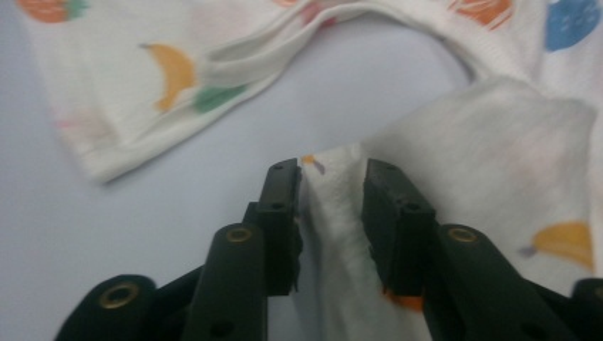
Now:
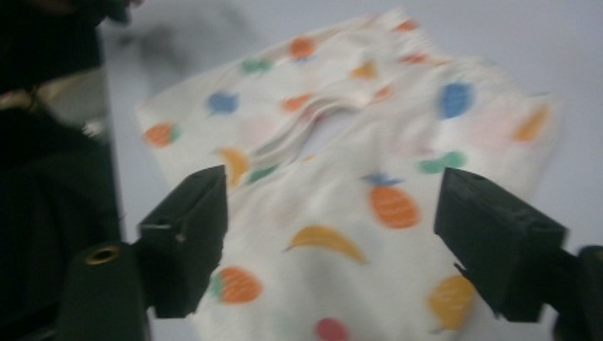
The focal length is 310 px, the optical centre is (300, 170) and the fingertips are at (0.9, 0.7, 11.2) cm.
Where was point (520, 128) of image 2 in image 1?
out of view
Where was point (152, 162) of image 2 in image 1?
[29, 45]
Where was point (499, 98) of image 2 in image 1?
out of view
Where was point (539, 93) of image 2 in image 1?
out of view
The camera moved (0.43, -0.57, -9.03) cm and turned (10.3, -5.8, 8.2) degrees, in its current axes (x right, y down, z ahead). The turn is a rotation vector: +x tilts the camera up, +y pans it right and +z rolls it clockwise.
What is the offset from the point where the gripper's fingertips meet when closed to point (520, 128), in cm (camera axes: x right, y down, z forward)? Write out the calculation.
Same point in image 1: out of view, so can't triangulate
Estimated depth ≈ 21.4 cm
Right of the camera = (x - centre x) * depth / focal length = (520 - 300) * 21.4 / 310 = 15.2 cm
Down from the camera = (y - centre y) * depth / focal length = (128 - 170) * 21.4 / 310 = -2.9 cm
From the fingertips = (right, down, depth) - fingertips = (15.2, -2.9, 21.4) - (0.9, 0.7, 11.2) = (14.3, -3.6, 10.2) cm
Would closing now pinch that exact spot? no
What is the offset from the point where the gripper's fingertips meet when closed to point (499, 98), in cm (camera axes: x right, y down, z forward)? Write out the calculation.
Same point in image 1: out of view, so can't triangulate
Estimated depth ≈ 22.3 cm
Right of the camera = (x - centre x) * depth / focal length = (499 - 300) * 22.3 / 310 = 14.3 cm
Down from the camera = (y - centre y) * depth / focal length = (98 - 170) * 22.3 / 310 = -5.2 cm
From the fingertips = (right, down, depth) - fingertips = (14.3, -5.2, 22.3) - (0.9, 0.7, 11.2) = (13.4, -5.9, 11.1) cm
Would closing now pinch that exact spot? no
